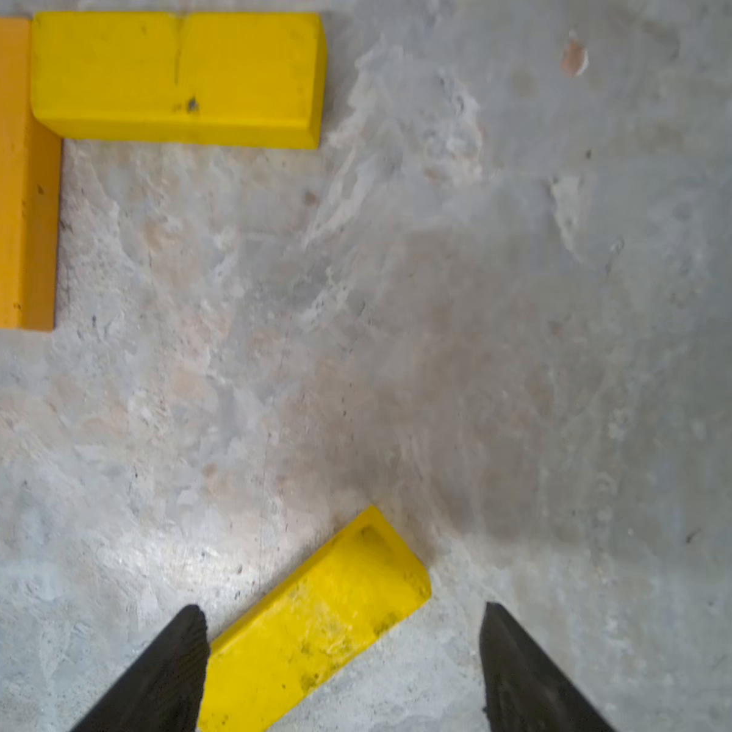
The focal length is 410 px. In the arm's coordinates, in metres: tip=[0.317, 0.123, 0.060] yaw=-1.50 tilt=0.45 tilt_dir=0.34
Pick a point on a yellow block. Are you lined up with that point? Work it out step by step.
Yellow block: pixel (360, 585)
Spot straight below the gripper: (353, 558)
Error right in the image ≈ 0.002 m
Error up in the image ≈ -0.008 m
Image right, in the arm's axes = (cos(yaw), sin(yaw)) = (cos(-1.50), sin(-1.50)) = (0.071, -0.997)
Image up, in the arm's axes = (-sin(yaw), cos(yaw)) = (0.997, 0.071)
Move = error right × image right + error up × image up = 0.002 × (0.071, -0.997) + (-0.008) × (0.997, 0.071) = (-0.008, -0.003) m
New position = tip + move = (0.317, 0.123) + (-0.008, -0.003) = (0.309, 0.120) m
Length of the move = √((-0.008)² + (-0.003)²) = 0.009 m
Lined up (within 0.02 m)? 0.009 < 0.02, so yes
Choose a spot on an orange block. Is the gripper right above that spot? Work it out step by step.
Orange block: pixel (2, 150)
Spot straight below the gripper: (353, 558)
Error right in the image ≈ -0.116 m
Error up in the image ≈ 0.121 m
Image right, in the arm's axes = (cos(yaw), sin(yaw)) = (cos(-1.50), sin(-1.50)) = (0.071, -0.997)
Image up, in the arm's axes = (-sin(yaw), cos(yaw)) = (0.997, 0.071)
Move = error right × image right + error up × image up = -0.116 × (0.071, -0.997) + 0.121 × (0.997, 0.071) = (0.112, 0.124) m
New position = tip + move = (0.317, 0.123) + (0.112, 0.124) = (0.429, 0.247) m
Length of the move = √(0.112² + 0.124²) = 0.167 m
Lined up (within 0.02 m)? 0.167 ≥ 0.02, so no
